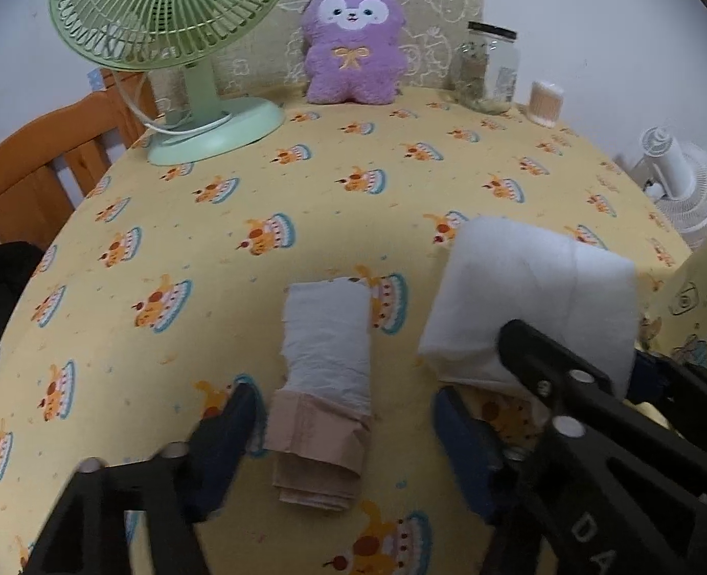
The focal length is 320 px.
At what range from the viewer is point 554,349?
0.085 metres

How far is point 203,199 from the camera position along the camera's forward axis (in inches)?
8.68

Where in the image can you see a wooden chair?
(32, 174)

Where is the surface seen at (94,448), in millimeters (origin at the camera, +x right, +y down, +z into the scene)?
(-122, 74, 96)

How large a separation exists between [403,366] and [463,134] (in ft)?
0.938

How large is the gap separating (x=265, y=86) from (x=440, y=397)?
52.0cm

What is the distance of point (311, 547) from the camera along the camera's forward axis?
0.082m

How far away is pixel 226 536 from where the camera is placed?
0.267 ft

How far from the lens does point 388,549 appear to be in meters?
0.081

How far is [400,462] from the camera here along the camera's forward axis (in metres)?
0.104

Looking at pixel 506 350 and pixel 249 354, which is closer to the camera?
pixel 506 350

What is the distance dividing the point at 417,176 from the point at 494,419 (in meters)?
0.187

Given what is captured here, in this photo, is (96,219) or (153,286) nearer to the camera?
(153,286)

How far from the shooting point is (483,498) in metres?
0.060

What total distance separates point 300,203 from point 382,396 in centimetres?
14.2

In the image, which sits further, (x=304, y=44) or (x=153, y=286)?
(x=304, y=44)

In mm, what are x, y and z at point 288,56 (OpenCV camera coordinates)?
(-99, -369, 393)

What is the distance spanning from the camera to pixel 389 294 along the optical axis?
0.515 ft
